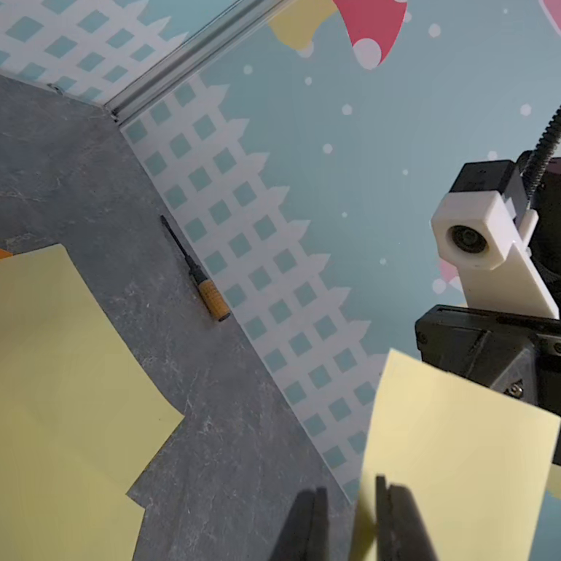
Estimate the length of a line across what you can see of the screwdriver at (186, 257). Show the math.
Physical span ≈ 16.4 cm
Edge pixels: (161, 215), (225, 319)
Span in the image = √((225 − 161)² + (319 − 215)²) = 122 px
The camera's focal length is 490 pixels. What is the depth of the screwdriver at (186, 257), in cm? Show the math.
Distance from the camera = focal length × physical span / span in the image = 490 × 16.4 / 122 = 65.9 cm
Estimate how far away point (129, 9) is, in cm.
61.6
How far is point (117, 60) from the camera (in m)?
0.69
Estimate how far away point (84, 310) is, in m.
0.43
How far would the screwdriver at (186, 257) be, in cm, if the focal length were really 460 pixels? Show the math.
Distance from the camera = focal length × physical span / span in the image = 460 × 16.4 / 122 = 61.8 cm
